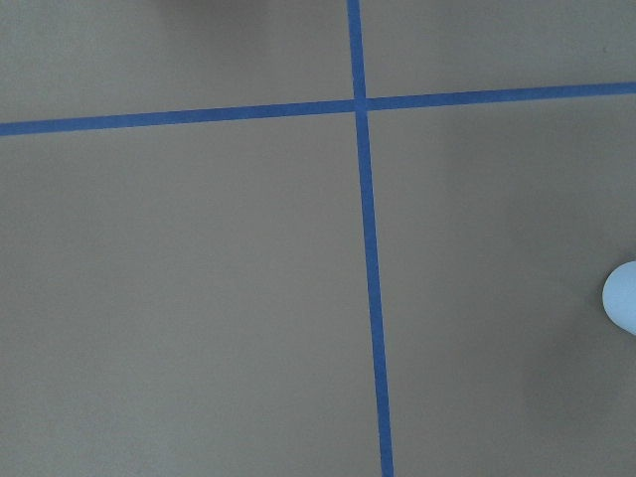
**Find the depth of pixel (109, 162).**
14.4 inches.

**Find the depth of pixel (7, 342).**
14.4 inches.

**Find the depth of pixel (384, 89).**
14.6 inches.

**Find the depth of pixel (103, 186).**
14.4 inches.

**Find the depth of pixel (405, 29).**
14.6 inches.

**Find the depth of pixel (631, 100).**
14.8 inches.

